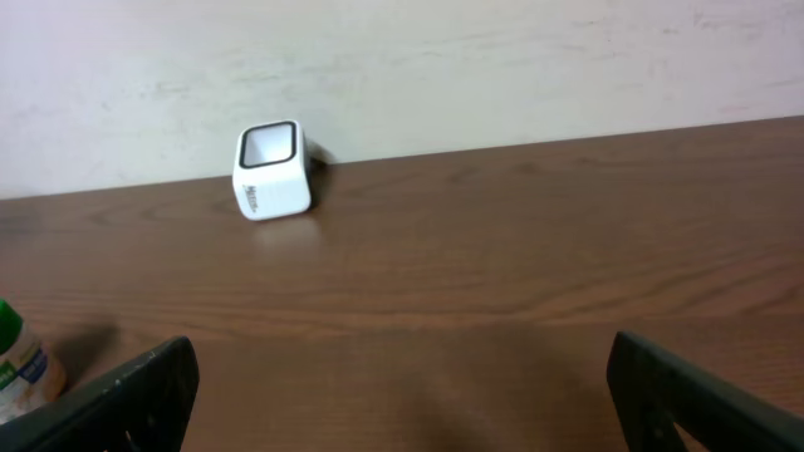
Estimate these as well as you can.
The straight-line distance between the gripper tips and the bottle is 357 mm.
